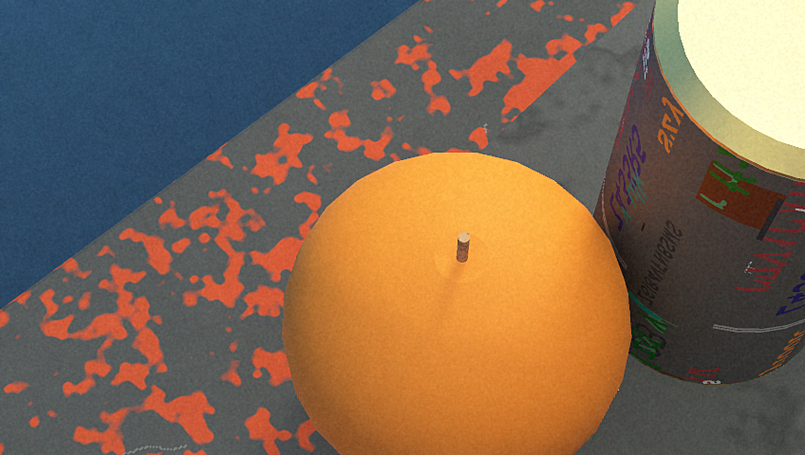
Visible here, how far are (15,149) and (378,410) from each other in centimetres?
65.9

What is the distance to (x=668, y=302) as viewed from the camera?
1.043 feet

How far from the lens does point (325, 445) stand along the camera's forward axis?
35.1cm

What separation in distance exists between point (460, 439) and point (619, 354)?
0.140ft

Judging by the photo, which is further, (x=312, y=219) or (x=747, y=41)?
(x=312, y=219)

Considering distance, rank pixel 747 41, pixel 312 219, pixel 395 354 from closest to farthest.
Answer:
pixel 747 41
pixel 395 354
pixel 312 219

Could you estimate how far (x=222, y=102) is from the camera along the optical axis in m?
1.040

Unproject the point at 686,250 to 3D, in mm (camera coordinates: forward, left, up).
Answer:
(293, -62, -5)

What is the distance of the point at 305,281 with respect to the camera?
0.304 meters

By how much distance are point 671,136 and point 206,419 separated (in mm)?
153

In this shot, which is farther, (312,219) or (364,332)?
(312,219)

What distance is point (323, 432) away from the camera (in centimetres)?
31.2

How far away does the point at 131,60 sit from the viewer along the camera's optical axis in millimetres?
913

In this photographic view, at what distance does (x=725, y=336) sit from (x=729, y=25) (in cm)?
9.0

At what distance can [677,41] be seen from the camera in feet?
0.852

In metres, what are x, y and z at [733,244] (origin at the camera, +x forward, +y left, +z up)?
(0.280, -0.069, -0.003)

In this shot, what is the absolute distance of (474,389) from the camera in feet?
0.931

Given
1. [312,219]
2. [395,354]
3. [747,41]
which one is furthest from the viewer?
[312,219]

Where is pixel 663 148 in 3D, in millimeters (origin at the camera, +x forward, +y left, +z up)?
(274, -53, 16)

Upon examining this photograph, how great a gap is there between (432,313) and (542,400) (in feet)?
0.101

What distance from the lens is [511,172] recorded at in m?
0.308

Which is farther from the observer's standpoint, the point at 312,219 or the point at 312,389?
the point at 312,219

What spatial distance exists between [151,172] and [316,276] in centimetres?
76.1
